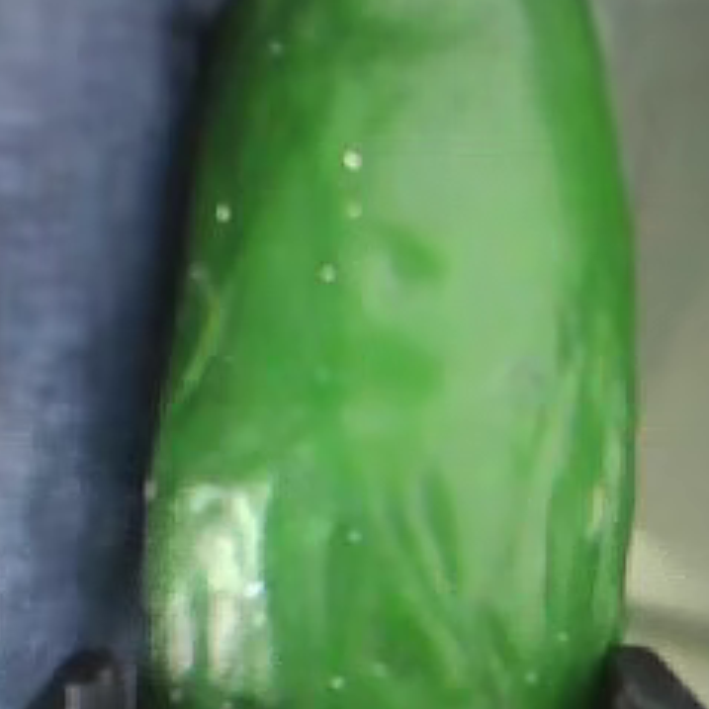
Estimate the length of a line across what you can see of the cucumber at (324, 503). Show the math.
Real size ≈ 3.6 cm
Edges: (154, 489), (627, 530)
Size in the image = sqrt((627 - 154)^2 + (530 - 489)^2) = 475 px
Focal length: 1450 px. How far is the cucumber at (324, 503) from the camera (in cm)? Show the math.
Depth = focal length * real size / size in the image = 1450 * 3.6 / 475 = 11.0 cm
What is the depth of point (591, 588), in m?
0.11
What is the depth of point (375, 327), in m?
0.10
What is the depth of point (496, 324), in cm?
10.3
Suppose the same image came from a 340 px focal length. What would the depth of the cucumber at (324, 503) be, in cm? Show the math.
Depth = focal length * real size / size in the image = 340 * 3.6 / 475 = 2.6 cm
